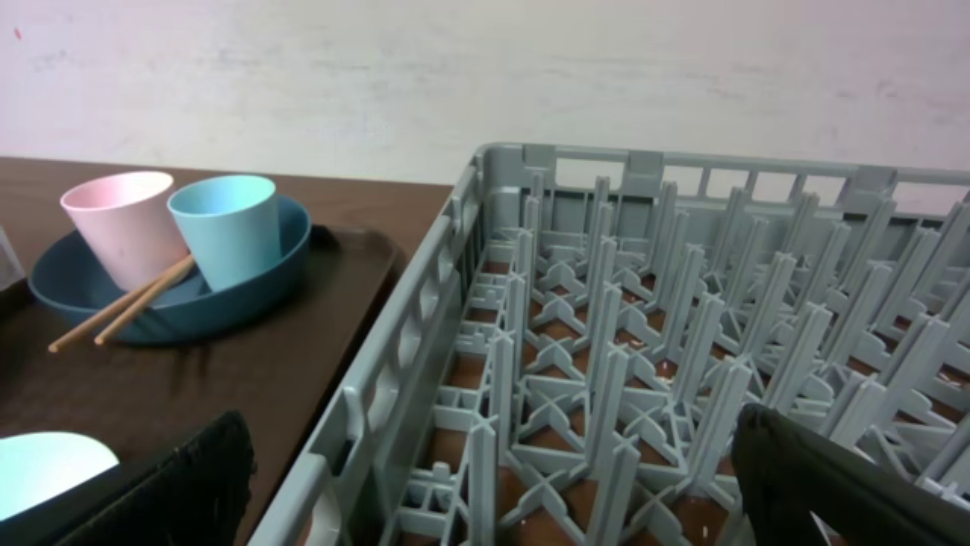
Q1. What's the distance between the pinkish-white cup at (102, 203) and the blue plate at (193, 311) in millimeters? Tell me briefly.
A1. 140 millimetres or so.

Q2. Looking at the light blue cup at (220, 237), how wide is it in millimeters? Tell me briefly.
A2. Around 69 millimetres across.

Q3. Does the grey rack or the blue plate sit farther from the camera? Answer in a sentence.
A3. The grey rack is deeper.

Q4. I want to know how far the light blue cup at (220, 237) is from the camera. Give it in millimeters. Answer in a sentence.
A4. I'd estimate 353 millimetres.

